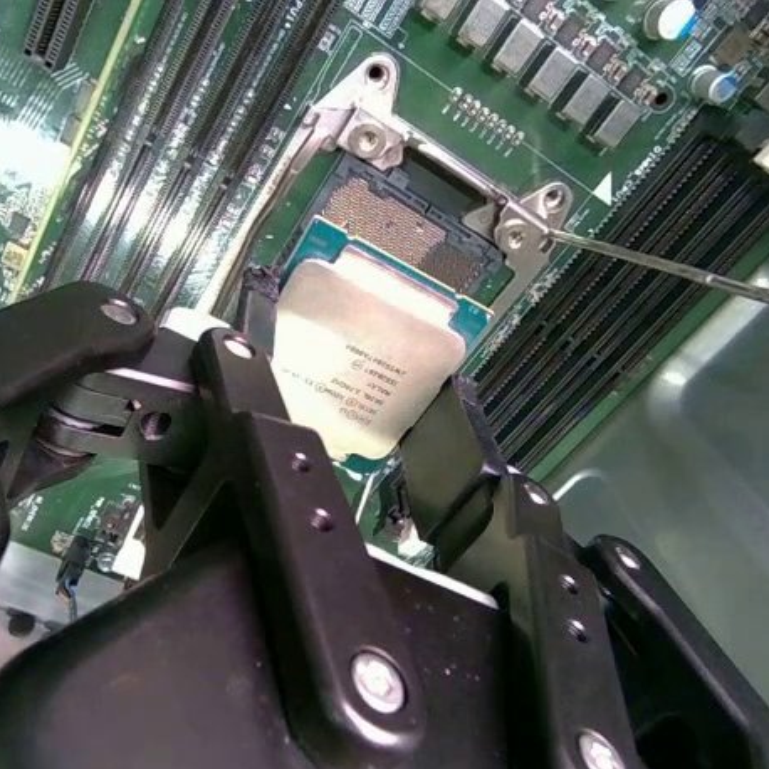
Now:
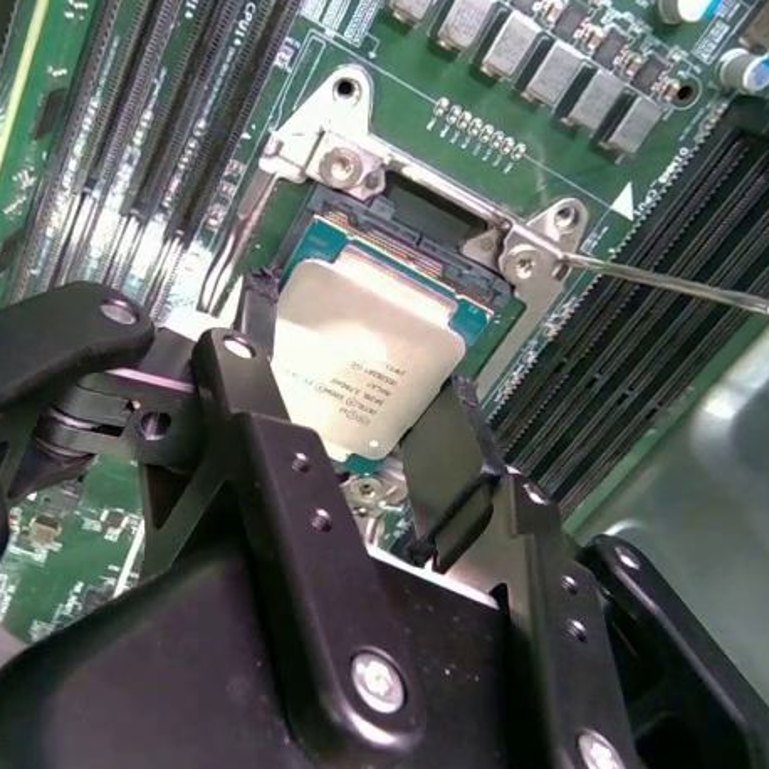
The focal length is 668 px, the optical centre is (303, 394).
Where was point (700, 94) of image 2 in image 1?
[674, 102]
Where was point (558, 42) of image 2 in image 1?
[558, 48]
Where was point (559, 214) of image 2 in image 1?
[549, 195]
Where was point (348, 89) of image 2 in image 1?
[378, 74]
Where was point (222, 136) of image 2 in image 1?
[268, 106]
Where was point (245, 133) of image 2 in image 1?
[287, 104]
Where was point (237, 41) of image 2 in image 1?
[287, 24]
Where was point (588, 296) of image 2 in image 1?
[568, 269]
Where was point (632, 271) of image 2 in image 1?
[608, 246]
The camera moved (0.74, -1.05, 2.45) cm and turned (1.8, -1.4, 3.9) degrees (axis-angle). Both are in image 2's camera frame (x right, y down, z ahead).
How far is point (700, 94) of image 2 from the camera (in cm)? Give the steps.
In image 1: (674, 102)
Lens distortion: small
With the camera's turn undone = (674, 102) rotated by (-1.8, 1.4, -3.9) degrees = (670, 98)
Disparity in x = 670 - 700 = -30 px
Pixels from centre = 670 - 303 = 367 px
Depth = (focal length * move right - pixels from centre * move ahead) / disparity = (668 * 0.74 - 367 * 2.45) / (-30) = (494.32 - 899.15) / (-30) = -404.83 / (-30) = 13.5 cm
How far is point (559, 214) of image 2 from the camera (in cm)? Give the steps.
In image 1: (549, 195)
Lens distortion: small
With the camera's turn undone = (549, 195) rotated by (-1.8, 1.4, -3.9) degrees = (552, 199)
Disparity in y = 199 - 214 = -15 px
Pixels from centre = 199 - 394 = -195 px
Depth = (focal length * move down - pixels from centre * move ahead) / disparity = (668 * (-1.05) - (-195) * 2.45) / (-15) = (-701.4 - (-477.75)) / (-15) = -223.65 / (-15) = 14.9 cm
